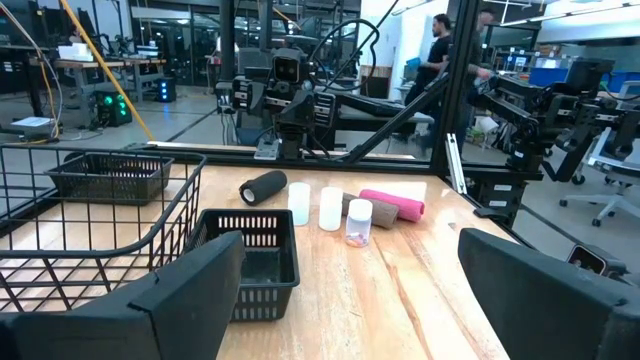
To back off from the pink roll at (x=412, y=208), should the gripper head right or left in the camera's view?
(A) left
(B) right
(A) left
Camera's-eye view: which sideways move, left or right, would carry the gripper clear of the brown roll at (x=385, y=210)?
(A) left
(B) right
(A) left
